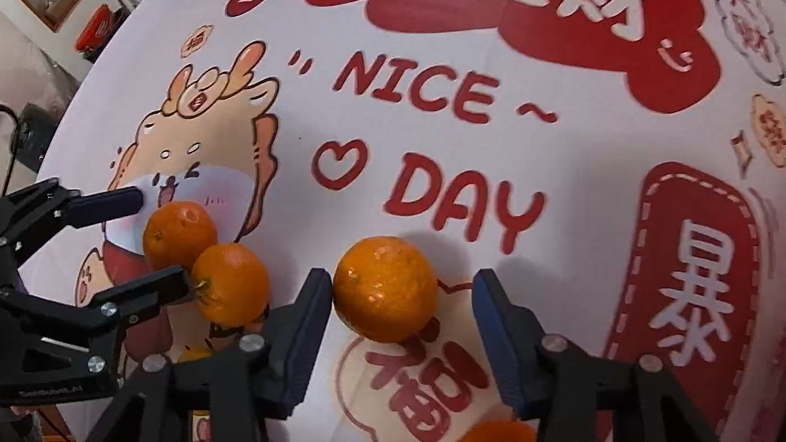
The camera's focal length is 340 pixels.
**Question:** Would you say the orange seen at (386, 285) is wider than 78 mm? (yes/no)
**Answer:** no

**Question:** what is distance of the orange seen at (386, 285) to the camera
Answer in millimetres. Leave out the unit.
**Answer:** 114

